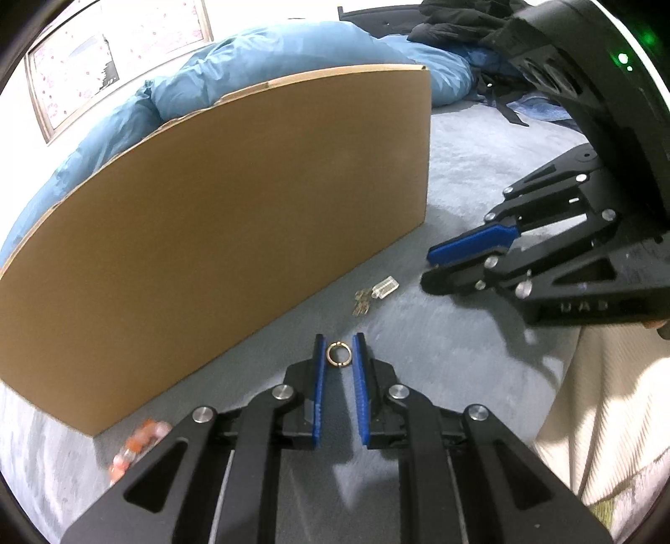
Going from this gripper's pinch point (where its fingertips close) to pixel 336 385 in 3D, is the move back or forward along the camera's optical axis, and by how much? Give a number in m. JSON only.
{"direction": "back", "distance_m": 0.021}

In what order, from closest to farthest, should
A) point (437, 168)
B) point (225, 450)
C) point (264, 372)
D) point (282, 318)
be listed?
point (225, 450), point (264, 372), point (282, 318), point (437, 168)

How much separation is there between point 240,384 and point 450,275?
0.120 meters

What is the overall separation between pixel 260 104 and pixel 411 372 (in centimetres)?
12.3

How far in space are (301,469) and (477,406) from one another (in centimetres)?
7.2

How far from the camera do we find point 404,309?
0.132m

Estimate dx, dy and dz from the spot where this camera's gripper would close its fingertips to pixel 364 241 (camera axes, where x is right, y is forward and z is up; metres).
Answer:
(0.017, 0.018, 0.058)

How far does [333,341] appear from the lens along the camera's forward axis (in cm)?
12.6

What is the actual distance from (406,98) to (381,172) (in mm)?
43

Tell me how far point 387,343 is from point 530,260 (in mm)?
75

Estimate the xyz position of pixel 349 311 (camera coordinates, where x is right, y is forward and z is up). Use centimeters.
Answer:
(0.7, 13.6, -1.6)

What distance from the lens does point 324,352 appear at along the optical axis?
11.0cm

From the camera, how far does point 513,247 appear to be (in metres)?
0.146

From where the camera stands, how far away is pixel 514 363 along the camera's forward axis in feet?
0.322

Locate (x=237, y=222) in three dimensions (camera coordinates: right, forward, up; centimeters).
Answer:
(-3.7, 9.2, 2.3)

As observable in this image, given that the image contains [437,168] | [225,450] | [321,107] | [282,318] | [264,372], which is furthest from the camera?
[437,168]

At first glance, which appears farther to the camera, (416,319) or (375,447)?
(416,319)

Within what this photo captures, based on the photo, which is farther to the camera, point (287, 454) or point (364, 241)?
point (364, 241)

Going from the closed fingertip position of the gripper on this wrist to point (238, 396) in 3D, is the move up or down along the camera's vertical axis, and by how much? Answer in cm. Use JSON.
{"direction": "down", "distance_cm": 2.1}

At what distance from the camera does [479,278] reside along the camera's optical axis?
0.354 feet

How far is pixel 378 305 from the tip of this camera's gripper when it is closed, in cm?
3.3

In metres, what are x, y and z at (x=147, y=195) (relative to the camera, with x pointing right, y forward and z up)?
(-0.061, 0.063, 0.028)

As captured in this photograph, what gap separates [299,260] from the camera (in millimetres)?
126

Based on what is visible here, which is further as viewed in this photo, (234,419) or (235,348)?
(235,348)

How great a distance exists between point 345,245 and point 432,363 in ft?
0.251

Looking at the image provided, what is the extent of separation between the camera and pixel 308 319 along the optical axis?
137 mm

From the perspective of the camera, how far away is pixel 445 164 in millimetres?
254
